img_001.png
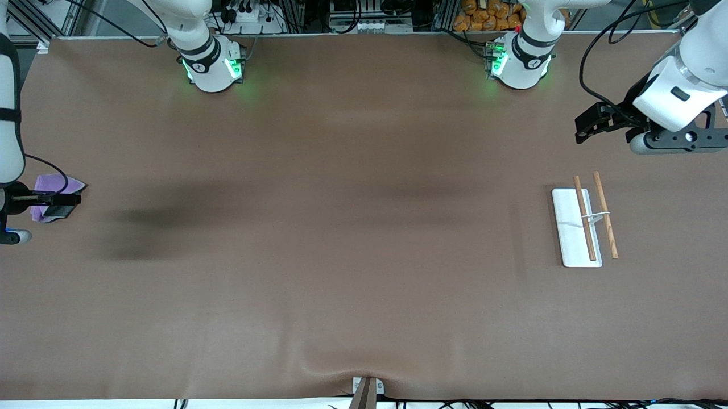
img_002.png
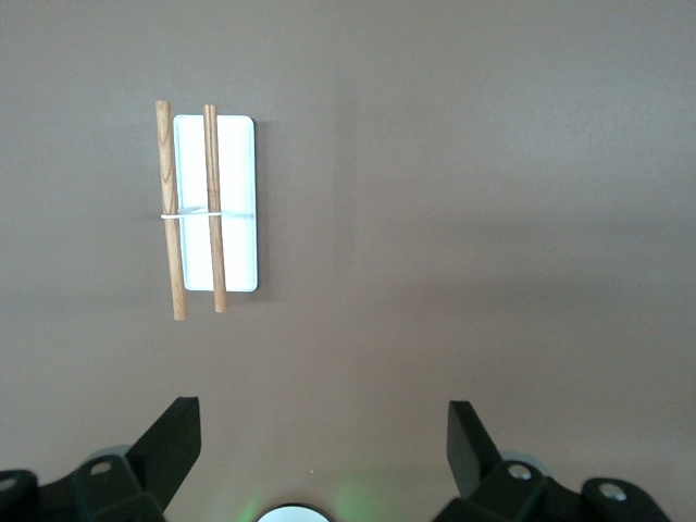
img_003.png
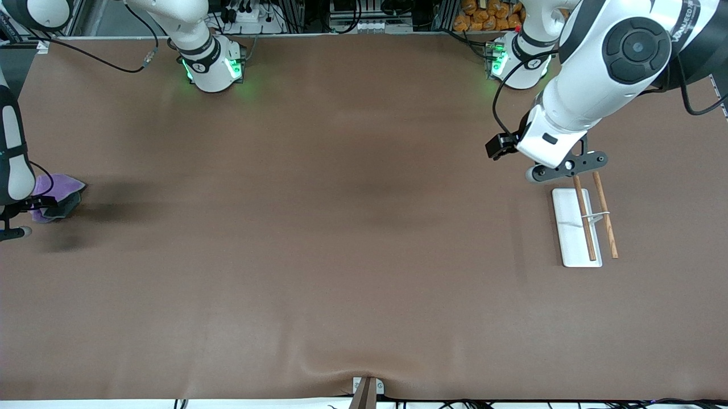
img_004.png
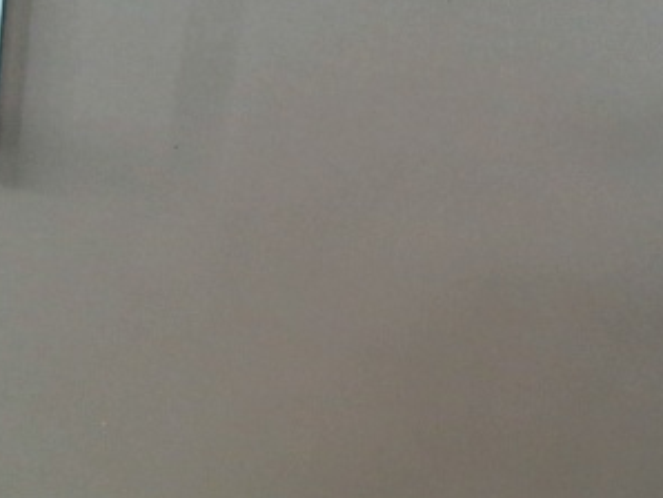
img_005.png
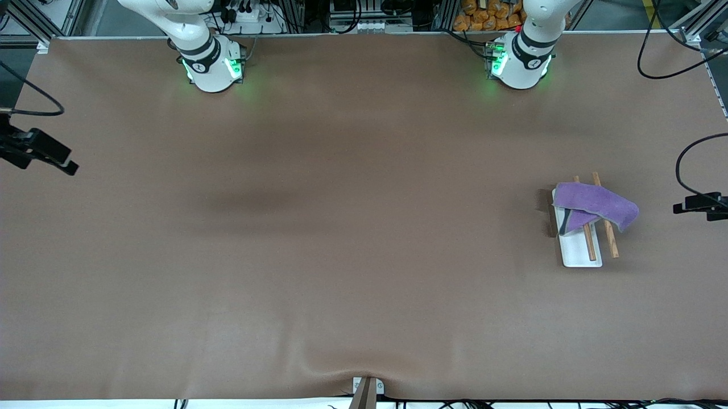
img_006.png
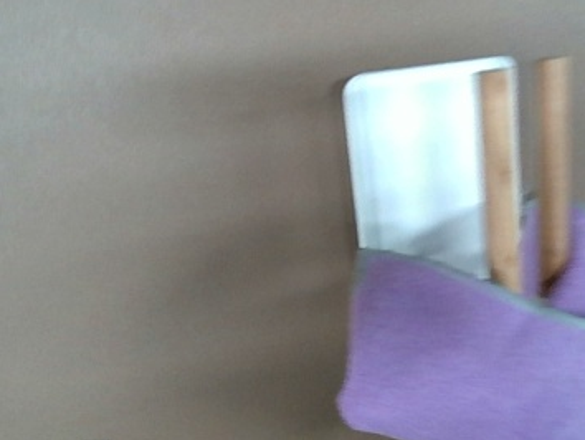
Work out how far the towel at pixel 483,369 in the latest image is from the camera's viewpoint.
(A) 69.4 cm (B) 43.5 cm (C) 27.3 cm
(C) 27.3 cm
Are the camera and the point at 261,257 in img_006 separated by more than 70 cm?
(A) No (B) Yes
(A) No
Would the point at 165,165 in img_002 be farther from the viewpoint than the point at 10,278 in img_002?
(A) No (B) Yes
(A) No
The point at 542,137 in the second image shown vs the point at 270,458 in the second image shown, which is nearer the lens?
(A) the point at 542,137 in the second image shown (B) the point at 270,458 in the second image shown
(A) the point at 542,137 in the second image shown
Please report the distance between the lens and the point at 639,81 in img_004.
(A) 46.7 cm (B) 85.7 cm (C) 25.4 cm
(A) 46.7 cm
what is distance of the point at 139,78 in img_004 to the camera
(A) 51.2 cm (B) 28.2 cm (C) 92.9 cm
(A) 51.2 cm
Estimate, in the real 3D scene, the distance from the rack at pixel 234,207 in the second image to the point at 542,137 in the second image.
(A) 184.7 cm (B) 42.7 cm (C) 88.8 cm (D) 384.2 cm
(B) 42.7 cm
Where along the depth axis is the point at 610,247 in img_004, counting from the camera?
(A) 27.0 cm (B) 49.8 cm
(B) 49.8 cm
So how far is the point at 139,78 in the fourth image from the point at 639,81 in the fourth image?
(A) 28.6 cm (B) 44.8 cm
(A) 28.6 cm
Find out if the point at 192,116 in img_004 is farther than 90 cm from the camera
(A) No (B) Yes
(A) No
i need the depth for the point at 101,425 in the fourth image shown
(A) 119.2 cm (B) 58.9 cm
(B) 58.9 cm
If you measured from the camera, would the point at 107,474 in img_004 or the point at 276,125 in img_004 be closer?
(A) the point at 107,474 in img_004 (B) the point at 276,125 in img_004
(B) the point at 276,125 in img_004
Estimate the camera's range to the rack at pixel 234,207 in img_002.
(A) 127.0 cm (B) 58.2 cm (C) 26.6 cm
(B) 58.2 cm
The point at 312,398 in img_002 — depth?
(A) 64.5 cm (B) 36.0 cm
(A) 64.5 cm
